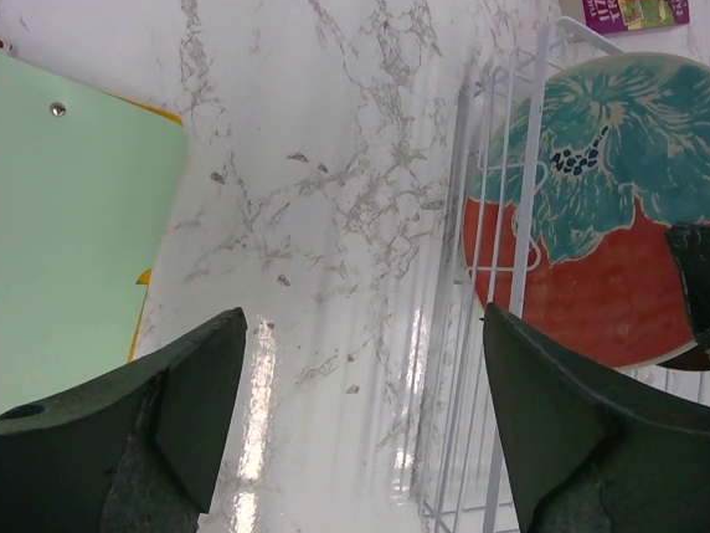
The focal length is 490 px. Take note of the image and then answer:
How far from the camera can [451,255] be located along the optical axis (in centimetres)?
42.7

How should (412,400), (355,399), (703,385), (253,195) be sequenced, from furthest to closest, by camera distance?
(703,385), (412,400), (355,399), (253,195)

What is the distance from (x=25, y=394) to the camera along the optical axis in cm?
28.2

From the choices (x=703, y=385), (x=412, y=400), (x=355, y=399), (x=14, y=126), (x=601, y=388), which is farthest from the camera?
(x=703, y=385)

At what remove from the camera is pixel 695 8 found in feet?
1.995

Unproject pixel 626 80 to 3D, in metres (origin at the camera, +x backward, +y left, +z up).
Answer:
(-0.318, -0.183, 0.126)

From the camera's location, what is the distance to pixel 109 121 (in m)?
0.294

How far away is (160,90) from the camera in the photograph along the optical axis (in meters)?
0.317

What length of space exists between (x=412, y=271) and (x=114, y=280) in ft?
0.735

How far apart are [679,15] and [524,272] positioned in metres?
0.464

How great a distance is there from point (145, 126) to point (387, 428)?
0.287 meters

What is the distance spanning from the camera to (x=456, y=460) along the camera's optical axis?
0.433 metres

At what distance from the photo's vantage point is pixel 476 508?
0.445 metres

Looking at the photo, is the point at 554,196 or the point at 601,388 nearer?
the point at 601,388

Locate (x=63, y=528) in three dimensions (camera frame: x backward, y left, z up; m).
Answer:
(-0.067, 0.039, -0.036)

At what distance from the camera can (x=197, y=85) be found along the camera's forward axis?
32.7cm

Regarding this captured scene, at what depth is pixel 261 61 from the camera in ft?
1.139

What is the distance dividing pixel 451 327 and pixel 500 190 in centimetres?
12.6

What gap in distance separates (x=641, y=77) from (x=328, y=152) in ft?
0.725

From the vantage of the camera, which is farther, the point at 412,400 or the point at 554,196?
the point at 412,400

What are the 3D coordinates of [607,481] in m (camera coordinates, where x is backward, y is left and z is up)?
(-0.071, -0.037, -0.032)

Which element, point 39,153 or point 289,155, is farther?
point 289,155

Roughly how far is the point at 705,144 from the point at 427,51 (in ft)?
0.749
